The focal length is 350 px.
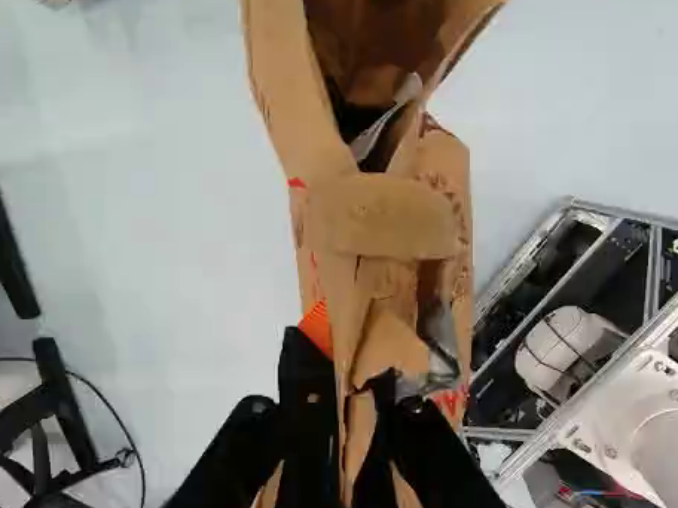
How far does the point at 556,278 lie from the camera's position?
894mm

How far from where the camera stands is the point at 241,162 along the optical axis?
1.06 meters

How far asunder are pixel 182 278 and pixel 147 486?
967 millimetres

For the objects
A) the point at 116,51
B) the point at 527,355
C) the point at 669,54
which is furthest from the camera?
the point at 116,51

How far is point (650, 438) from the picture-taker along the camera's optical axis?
1.543ft

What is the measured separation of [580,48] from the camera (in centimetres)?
86.9

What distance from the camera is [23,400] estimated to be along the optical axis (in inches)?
46.68

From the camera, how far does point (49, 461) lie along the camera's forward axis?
1341mm

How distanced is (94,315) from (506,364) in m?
1.34

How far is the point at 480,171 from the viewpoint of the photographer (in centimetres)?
98.2

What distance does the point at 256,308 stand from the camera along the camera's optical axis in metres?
1.18

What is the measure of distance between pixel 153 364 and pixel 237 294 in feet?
1.48

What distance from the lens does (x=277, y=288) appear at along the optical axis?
1.15 m

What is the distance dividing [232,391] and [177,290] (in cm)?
41.3

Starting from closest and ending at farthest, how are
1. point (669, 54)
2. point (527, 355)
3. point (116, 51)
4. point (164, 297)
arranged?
point (527, 355), point (669, 54), point (116, 51), point (164, 297)

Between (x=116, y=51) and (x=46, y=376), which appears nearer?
(x=116, y=51)

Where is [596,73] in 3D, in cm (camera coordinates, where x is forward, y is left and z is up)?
(87.8, -64.0, 44.8)

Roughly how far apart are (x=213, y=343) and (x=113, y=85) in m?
0.87

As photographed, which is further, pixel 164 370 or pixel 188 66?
pixel 164 370

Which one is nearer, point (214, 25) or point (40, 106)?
point (214, 25)

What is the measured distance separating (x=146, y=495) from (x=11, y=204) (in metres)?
1.26

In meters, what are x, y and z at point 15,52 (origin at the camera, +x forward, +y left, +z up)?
(1.065, 1.003, 0.625)

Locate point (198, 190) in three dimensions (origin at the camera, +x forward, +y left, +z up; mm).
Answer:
(1099, 436, 196)
